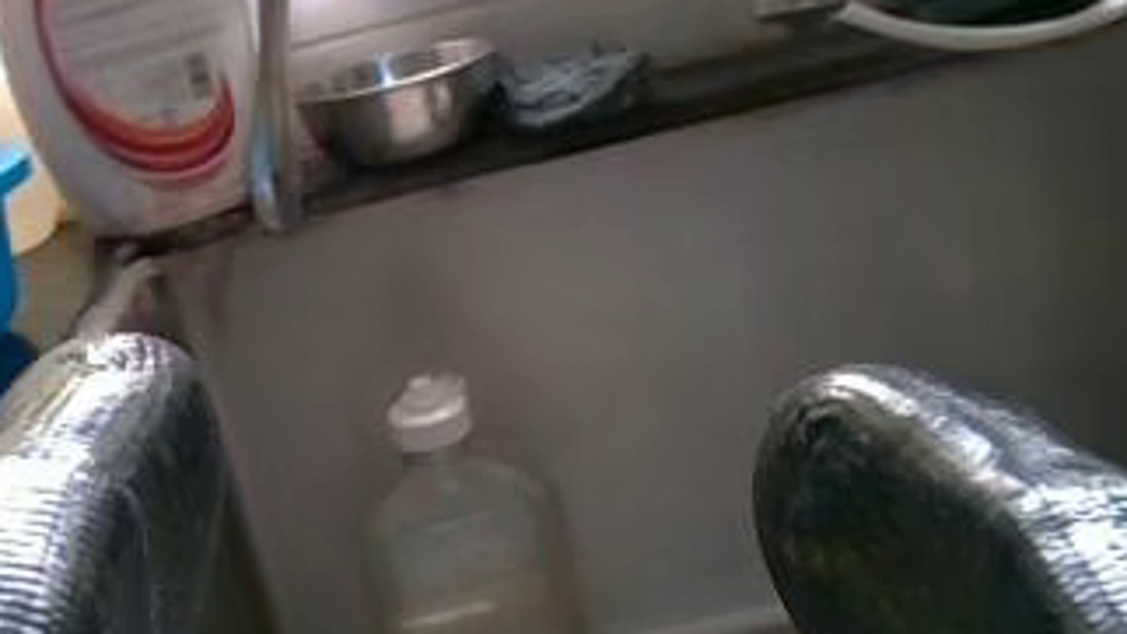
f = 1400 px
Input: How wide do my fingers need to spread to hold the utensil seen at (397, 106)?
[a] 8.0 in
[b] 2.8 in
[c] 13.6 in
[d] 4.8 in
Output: [b]
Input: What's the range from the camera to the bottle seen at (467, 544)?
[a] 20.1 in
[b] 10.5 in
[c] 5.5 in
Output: [a]
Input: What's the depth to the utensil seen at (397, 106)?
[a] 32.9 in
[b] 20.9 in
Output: [b]
